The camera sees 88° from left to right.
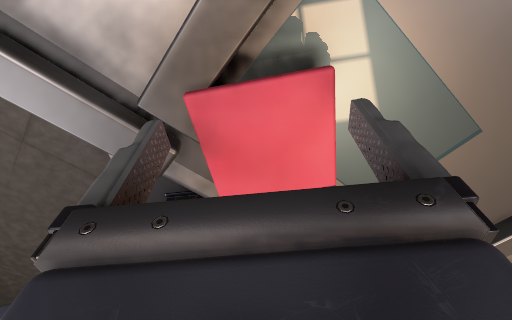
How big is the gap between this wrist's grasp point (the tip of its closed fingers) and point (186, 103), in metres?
0.051

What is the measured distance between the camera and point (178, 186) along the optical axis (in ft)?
3.508

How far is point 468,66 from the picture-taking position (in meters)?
0.192

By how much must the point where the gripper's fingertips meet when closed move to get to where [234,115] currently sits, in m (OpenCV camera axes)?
(-0.015, -0.009, 0.020)

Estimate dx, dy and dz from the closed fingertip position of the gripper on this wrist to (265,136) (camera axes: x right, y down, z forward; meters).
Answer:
(0.007, 0.005, 0.031)

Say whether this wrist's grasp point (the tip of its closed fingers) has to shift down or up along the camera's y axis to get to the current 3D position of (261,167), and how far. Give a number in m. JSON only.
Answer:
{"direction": "down", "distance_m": 0.028}

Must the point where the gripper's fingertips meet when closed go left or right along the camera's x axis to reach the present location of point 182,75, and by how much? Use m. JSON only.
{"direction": "left", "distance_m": 0.048}

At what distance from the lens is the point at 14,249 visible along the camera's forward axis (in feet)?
5.570

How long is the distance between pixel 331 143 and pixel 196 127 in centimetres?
9.9

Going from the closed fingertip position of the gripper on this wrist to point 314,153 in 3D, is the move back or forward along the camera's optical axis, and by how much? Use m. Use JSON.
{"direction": "forward", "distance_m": 0.040}

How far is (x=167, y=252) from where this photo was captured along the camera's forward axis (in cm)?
6.5

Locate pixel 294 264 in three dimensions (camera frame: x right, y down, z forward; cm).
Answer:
(0.8, 2.3, 5.8)

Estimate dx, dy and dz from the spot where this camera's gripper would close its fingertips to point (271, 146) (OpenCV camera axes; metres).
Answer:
(0.011, 0.012, 0.036)

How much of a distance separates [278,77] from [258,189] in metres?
0.095

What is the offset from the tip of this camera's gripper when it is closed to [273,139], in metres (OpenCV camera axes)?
(0.013, 0.007, 0.032)

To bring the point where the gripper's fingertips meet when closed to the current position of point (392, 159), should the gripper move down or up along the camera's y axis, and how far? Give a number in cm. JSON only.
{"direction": "down", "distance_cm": 2.1}

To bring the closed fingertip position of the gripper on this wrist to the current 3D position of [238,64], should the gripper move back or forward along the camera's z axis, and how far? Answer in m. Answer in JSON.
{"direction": "forward", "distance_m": 0.027}

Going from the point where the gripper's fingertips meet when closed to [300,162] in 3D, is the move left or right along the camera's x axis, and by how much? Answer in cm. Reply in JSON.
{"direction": "right", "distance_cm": 3.4}

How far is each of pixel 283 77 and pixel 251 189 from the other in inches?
3.79

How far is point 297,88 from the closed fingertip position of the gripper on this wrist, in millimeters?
37
